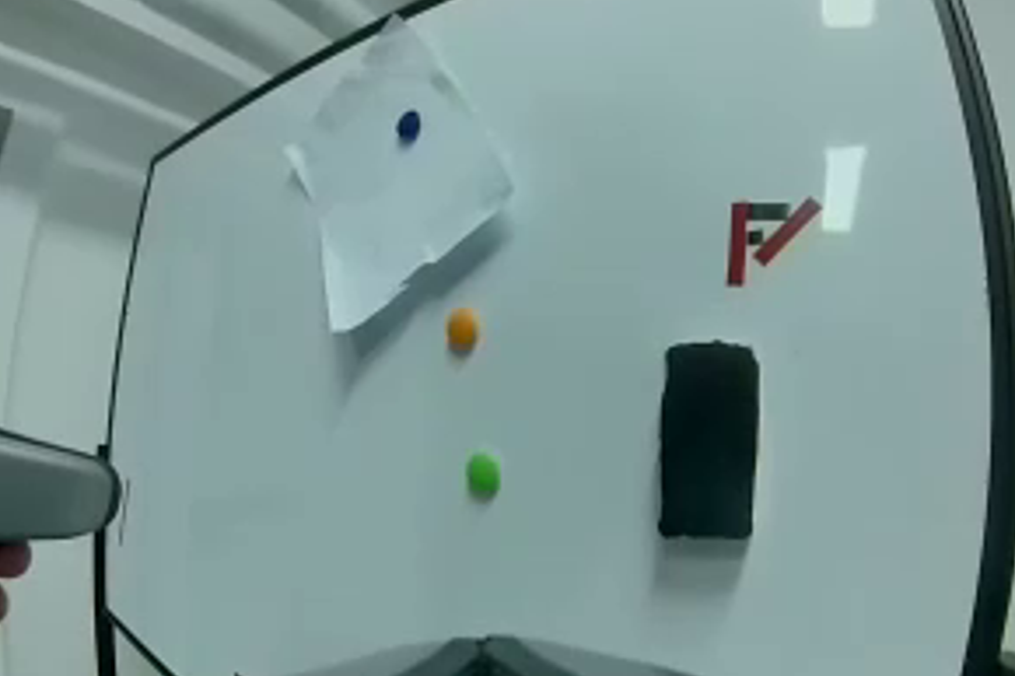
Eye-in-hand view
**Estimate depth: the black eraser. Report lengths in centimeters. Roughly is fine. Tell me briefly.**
Close to 29 cm.

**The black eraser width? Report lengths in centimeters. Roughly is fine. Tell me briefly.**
My estimate is 5 cm.

